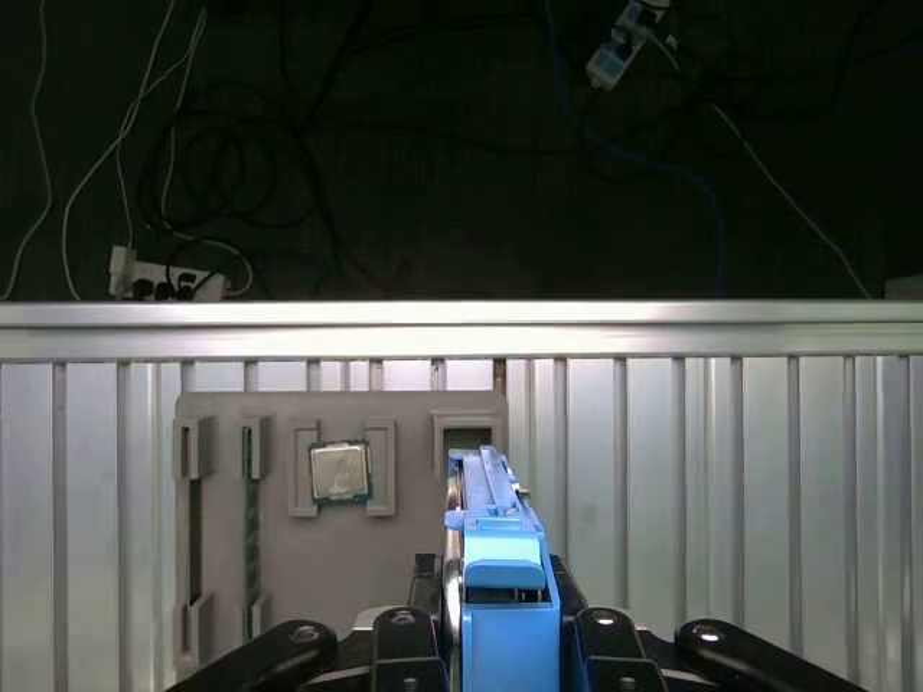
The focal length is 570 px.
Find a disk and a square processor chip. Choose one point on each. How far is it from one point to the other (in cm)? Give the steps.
Disk: at (489, 505), depth ≈ 15.9 cm
Square processor chip: at (341, 472), depth ≈ 34.6 cm
Difference across the image ≈ 8.6 cm
Depth difference = 34.6 − 15.9 = 18.7 cm
Straight-line distance = √(difference across the image² + depth difference²) = √(8.6² + 18.7²) = 20.6 cm
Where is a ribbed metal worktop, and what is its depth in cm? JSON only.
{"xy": [721, 490], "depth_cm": 38.0}
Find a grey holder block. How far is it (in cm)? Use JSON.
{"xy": [217, 418], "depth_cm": 35.1}
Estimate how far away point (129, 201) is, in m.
1.193
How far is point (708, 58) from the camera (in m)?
1.242
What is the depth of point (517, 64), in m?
1.225
